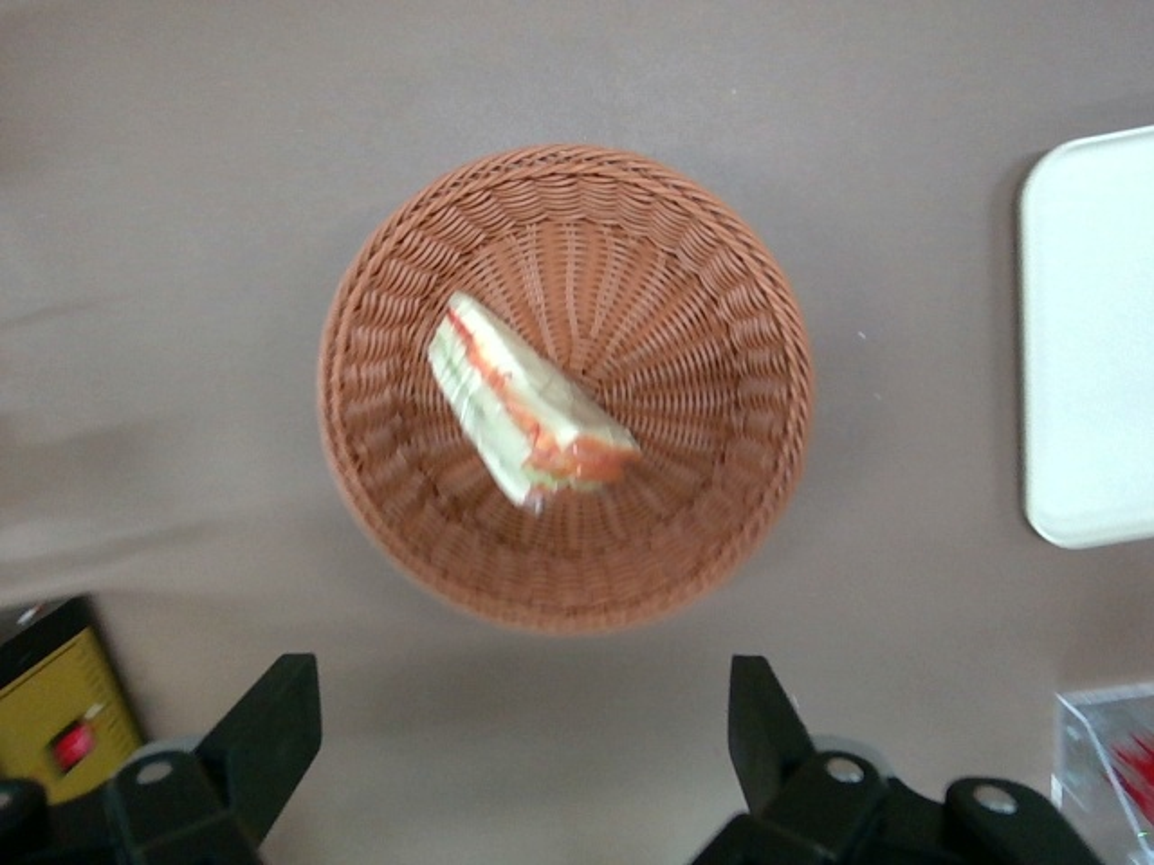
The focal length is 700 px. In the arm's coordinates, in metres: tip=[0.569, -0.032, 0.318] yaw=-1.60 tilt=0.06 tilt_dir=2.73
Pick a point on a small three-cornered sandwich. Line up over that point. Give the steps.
Small three-cornered sandwich: at (525, 424)
Going straight down, the gripper lands at: (564, 460)
Error right in the picture ≈ -0.020 m
Error up in the picture ≈ 0.017 m
Picture right, in the arm's axes = (cos(yaw), sin(yaw)) = (cos(-1.60), sin(-1.60)) = (-0.029, -1.000)
Picture up, in the arm's axes = (-sin(yaw), cos(yaw)) = (1.000, -0.029)
Move = error right × picture right + error up × picture up = -0.020 × (-0.029, -1.000) + 0.017 × (1.000, -0.029) = (0.018, 0.020) m
Goal = tip + move = (0.569, -0.032) + (0.018, 0.020) = (0.587, -0.012) m
Distance to move = √(0.018² + 0.020²) = 0.027 m
Lined up before moving (within 0.02 m)? 0.027 ≥ 0.02, so no
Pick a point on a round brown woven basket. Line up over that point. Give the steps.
Round brown woven basket: at (722, 271)
Going straight down, the gripper lands at: (564, 460)
Error right in the picture ≈ 0.092 m
Error up in the picture ≈ 0.094 m
Picture right, in the arm's axes = (cos(yaw), sin(yaw)) = (cos(-1.60), sin(-1.60)) = (-0.029, -1.000)
Picture up, in the arm's axes = (-sin(yaw), cos(yaw)) = (1.000, -0.029)
Move = error right × picture right + error up × picture up = 0.092 × (-0.029, -1.000) + 0.094 × (1.000, -0.029) = (0.091, -0.095) m
Goal = tip + move = (0.569, -0.032) + (0.091, -0.095) = (0.660, -0.127) m
Distance to move = √(0.091² + (-0.095)²) = 0.132 m
Lined up before moving (within 0.02 m)? 0.132 ≥ 0.02, so no
